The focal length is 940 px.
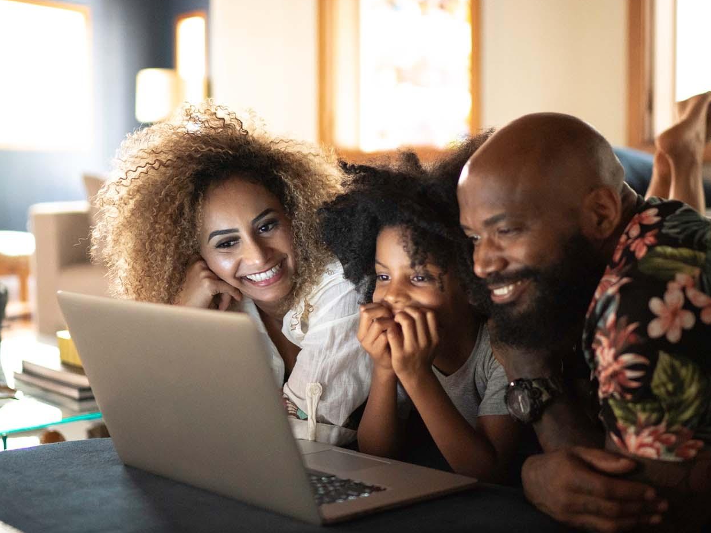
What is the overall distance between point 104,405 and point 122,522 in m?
0.24

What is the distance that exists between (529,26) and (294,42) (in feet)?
5.77

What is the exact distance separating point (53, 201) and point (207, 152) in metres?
6.36

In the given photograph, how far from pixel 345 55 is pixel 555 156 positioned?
462 centimetres

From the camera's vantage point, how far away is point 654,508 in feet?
2.76

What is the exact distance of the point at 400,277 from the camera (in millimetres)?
1270

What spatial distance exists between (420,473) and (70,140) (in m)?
7.16

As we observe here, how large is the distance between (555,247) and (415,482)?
327 millimetres

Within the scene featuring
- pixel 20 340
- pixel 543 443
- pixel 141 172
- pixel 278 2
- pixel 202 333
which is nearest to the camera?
pixel 202 333

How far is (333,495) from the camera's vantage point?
1.04 m

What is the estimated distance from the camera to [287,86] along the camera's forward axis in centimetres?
568

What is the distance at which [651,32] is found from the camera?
384 centimetres

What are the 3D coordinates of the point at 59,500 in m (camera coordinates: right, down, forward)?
(-0.33, 0.26, 1.07)

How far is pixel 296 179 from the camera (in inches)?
69.7

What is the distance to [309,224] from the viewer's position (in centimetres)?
168

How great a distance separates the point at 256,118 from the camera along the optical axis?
192cm

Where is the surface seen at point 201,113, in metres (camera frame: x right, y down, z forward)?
(-0.30, -0.30, 1.83)

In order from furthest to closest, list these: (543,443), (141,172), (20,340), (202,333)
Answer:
(20,340) → (141,172) → (543,443) → (202,333)

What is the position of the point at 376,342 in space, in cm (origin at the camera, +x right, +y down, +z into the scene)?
(3, 10, 122)

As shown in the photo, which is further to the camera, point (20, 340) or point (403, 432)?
point (20, 340)

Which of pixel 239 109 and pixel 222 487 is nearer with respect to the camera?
pixel 222 487

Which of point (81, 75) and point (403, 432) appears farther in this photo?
point (81, 75)

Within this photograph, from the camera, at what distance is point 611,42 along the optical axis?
3987mm
